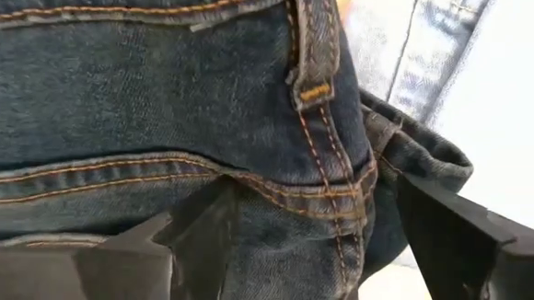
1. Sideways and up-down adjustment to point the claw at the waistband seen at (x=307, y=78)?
0.5 cm left, then 4.1 cm up
